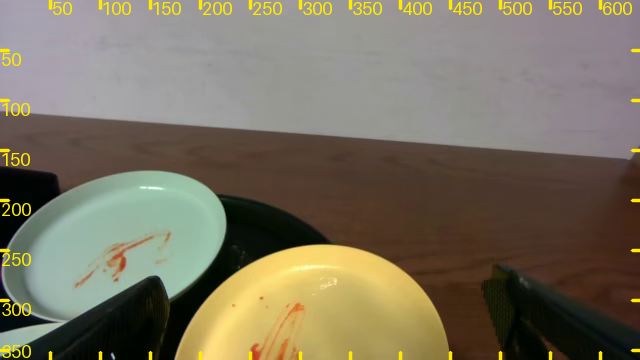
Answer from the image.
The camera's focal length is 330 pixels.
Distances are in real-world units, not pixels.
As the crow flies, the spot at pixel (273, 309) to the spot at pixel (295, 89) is 41 centimetres.
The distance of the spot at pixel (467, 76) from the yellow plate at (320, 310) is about 48 centimetres.
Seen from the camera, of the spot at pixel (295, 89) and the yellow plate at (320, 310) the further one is the spot at pixel (295, 89).
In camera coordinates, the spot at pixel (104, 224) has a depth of 33 centimetres.
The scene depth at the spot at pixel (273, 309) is 26 centimetres.
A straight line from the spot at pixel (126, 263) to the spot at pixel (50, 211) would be 10 centimetres long.
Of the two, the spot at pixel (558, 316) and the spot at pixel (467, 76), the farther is the spot at pixel (467, 76).
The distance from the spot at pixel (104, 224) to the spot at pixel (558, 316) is 38 centimetres.
